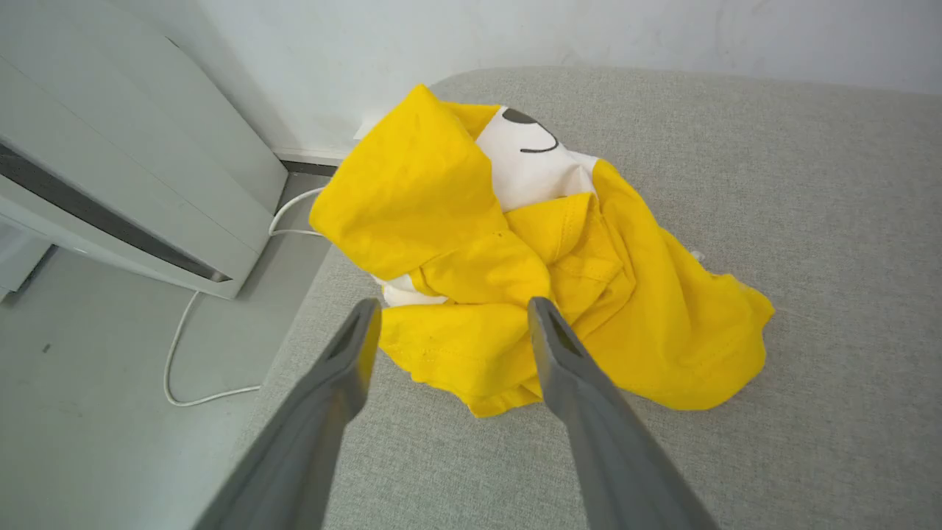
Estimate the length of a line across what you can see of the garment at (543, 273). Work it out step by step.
True size ~ 15.4 cm
Opposite edges: (445, 389), (624, 180)
Apparent size = sqrt((624 - 445)**2 + (389 - 180)**2) = 275 px
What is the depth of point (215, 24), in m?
0.600
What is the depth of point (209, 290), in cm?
72.0
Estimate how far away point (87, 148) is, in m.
0.463
